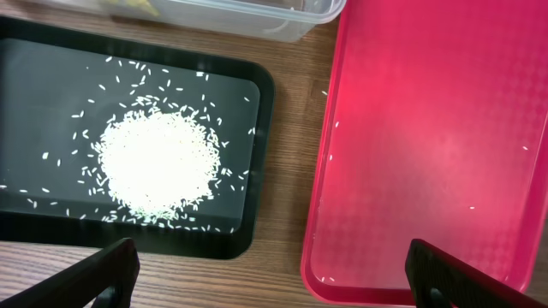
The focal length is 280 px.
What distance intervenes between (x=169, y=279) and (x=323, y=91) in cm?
26.4

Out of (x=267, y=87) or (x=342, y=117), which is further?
(x=342, y=117)

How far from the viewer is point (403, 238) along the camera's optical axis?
332 millimetres

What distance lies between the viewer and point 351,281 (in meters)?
0.33

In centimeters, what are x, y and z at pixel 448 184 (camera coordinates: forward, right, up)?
(33.1, 20.9, -3.5)

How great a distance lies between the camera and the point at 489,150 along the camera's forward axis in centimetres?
33.3

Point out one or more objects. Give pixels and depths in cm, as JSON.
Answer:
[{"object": "black tray", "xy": [256, 94], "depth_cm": 28.8}, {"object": "red serving tray", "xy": [428, 128], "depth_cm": 31.9}]

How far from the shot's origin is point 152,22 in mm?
268

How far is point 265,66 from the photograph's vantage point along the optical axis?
0.944 feet

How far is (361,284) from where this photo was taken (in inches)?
13.09

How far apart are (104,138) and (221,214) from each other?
0.14m

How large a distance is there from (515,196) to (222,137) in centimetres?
36.9

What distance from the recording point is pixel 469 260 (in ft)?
1.14

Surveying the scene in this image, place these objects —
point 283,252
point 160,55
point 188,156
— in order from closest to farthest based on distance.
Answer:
1. point 160,55
2. point 188,156
3. point 283,252

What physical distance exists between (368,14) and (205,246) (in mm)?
301

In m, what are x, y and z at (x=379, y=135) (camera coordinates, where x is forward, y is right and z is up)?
(0.312, 0.119, 0.022)

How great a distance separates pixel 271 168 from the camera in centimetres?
30.1

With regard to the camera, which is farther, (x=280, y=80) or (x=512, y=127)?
(x=512, y=127)
